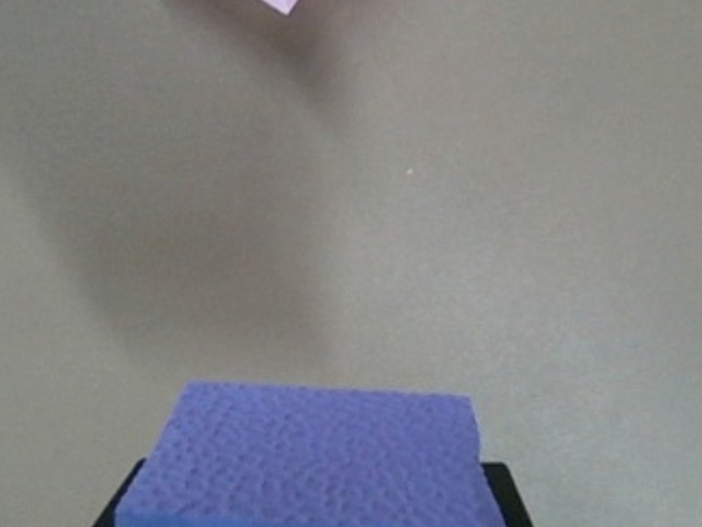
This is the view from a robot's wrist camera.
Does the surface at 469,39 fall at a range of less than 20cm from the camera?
No
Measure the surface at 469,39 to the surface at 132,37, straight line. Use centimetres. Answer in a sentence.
The distance is about 10.5cm.
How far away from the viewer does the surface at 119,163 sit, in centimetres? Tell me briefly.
Close to 26.3cm.
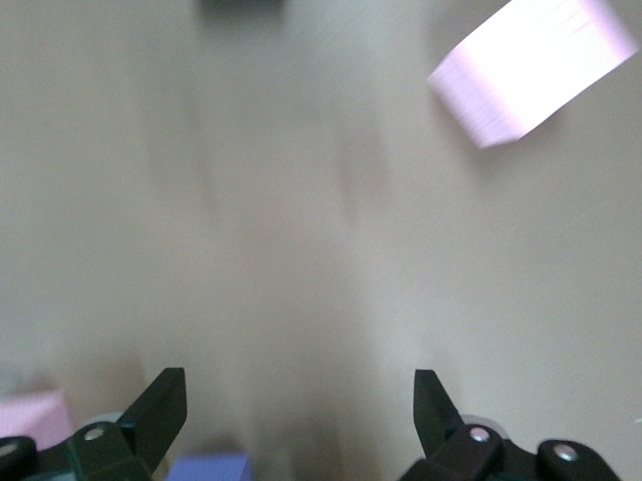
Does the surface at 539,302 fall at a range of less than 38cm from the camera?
Yes
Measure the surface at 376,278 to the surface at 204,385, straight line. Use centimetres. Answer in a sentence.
The distance is about 16.0cm.
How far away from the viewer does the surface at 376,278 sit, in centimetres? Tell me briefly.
Close to 28.3cm.
